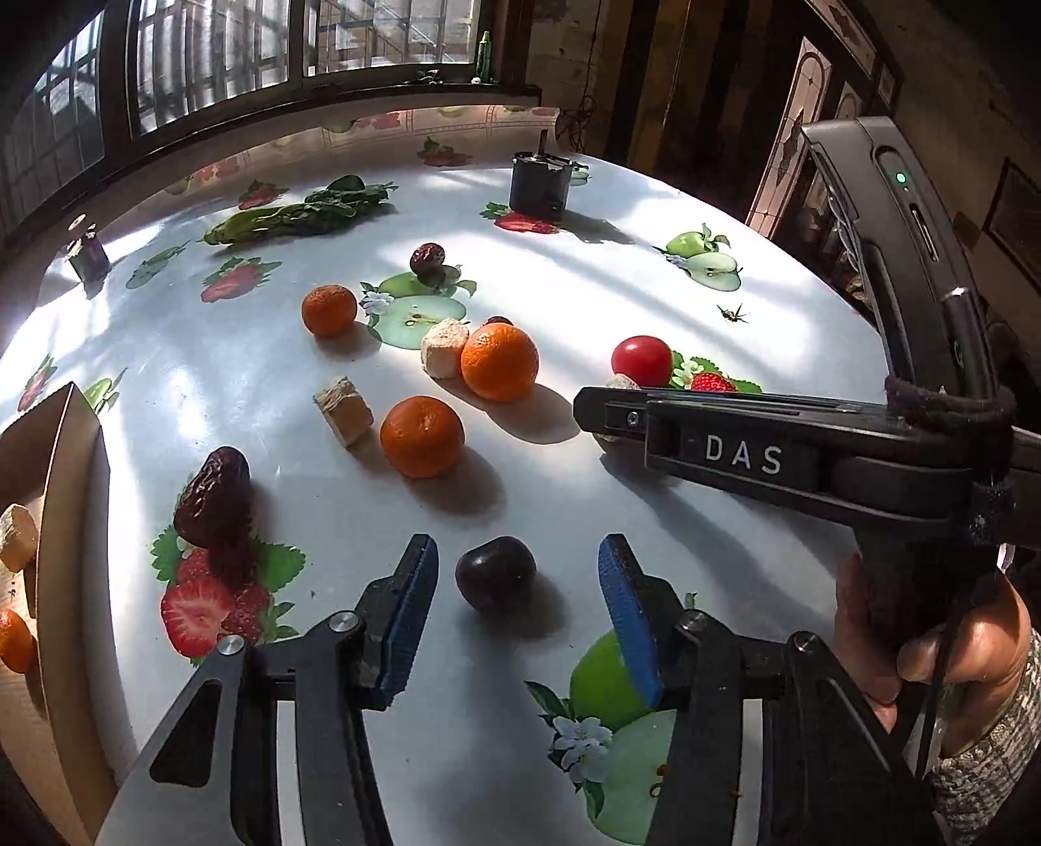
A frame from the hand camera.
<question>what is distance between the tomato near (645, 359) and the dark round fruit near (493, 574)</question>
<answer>12.1 centimeters.</answer>
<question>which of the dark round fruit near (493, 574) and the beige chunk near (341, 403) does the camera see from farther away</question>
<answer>The beige chunk.</answer>
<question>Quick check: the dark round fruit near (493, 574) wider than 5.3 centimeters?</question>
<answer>No.</answer>
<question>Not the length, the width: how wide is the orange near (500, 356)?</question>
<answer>3.5 centimeters.</answer>
